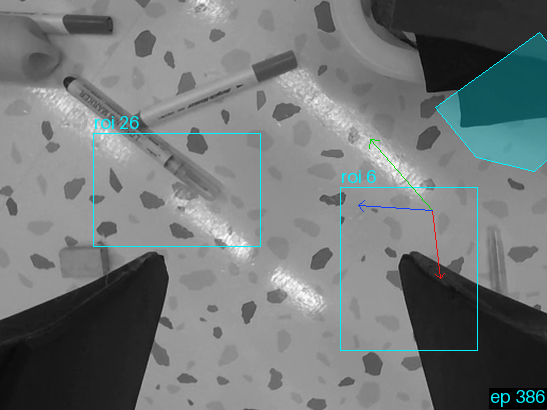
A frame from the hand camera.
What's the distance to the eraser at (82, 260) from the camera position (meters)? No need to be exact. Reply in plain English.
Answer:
I'd estimate 0.32 m.
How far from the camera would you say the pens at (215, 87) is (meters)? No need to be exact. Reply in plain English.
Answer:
0.29 m or so.
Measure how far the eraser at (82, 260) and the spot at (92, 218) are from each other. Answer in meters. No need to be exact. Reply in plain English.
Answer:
0.03 m or so.
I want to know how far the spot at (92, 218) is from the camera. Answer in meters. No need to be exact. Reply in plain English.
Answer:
Maybe 0.32 m.
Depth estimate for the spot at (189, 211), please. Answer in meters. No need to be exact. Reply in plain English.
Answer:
The camera is 0.32 m from the spot at (189, 211).
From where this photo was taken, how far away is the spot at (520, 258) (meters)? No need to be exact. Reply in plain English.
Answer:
It's roughly 0.31 m from the lens.
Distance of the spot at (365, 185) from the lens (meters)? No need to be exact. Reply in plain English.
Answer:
Its depth is about 0.31 m.
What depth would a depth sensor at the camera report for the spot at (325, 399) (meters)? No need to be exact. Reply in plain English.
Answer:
Approximately 0.34 m.
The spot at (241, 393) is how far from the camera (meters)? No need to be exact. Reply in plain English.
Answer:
It's roughly 0.34 m from the lens.
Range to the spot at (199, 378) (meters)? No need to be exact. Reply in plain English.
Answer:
Estimated at 0.34 m.
